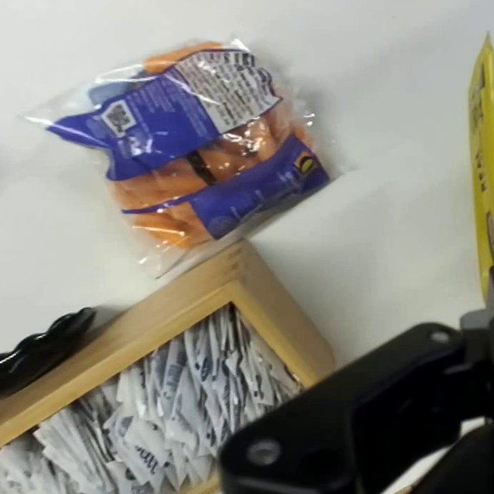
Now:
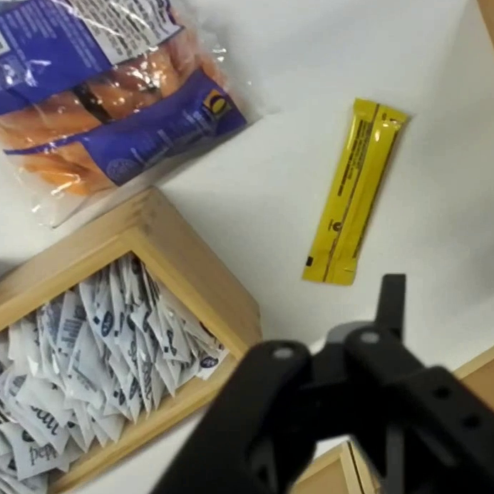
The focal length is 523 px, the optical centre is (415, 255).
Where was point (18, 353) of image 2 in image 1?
[127, 396]
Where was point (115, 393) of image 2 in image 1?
[207, 434]
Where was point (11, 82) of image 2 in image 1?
[135, 151]
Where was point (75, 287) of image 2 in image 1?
[180, 335]
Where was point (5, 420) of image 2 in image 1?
[112, 458]
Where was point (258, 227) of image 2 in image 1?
[335, 276]
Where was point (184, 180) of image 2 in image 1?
[270, 233]
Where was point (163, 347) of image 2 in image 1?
[253, 391]
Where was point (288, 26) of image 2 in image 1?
[369, 92]
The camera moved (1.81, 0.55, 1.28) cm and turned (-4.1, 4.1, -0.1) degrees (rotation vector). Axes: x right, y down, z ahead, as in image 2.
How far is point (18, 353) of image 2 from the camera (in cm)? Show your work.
In image 1: (127, 396)
Lens distortion: small
With the camera's turn undone = (127, 396) rotated by (4.1, -4.1, 0.1) degrees = (81, 361)
Parallax in x = 81 − 18 = 63 px
Pixels from centre = 81 − 415 = -334 px
Depth = (focal length × move right − pixels from centre × move ahead) ÷ parallax = (523 × 1.81 − (-334) × 1.28) ÷ 63 = (946.63 − (-427.52)) ÷ 63 = 1374.15 ÷ 63 = 21.8 cm
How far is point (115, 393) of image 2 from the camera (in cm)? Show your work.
In image 1: (207, 434)
Lens distortion: small
With the camera's turn undone = (207, 434) rotated by (4.1, -4.1, 0.1) degrees = (167, 398)
Parallax in x = 167 − 115 = 52 px
Pixels from centre = 167 − 415 = -248 px
Depth = (focal length × move right − pixels from centre × move ahead) ÷ parallax = (523 × 1.81 − (-248) × 1.28) ÷ 52 = (946.63 − (-317.44)) ÷ 52 = 1264.07 ÷ 52 = 24.3 cm
